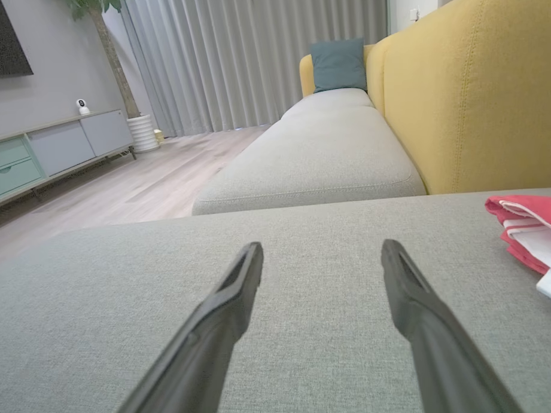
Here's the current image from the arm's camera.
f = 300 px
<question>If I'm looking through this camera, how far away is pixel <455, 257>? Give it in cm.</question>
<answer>roughly 27.0 cm</answer>
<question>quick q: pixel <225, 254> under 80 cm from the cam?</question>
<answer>yes</answer>
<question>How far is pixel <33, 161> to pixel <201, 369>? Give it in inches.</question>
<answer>roughly 108.8 in</answer>
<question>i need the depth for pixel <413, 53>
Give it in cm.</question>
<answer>roughly 76.2 cm</answer>
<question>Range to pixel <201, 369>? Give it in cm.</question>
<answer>roughly 6.6 cm</answer>
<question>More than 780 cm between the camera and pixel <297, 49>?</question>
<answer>no</answer>
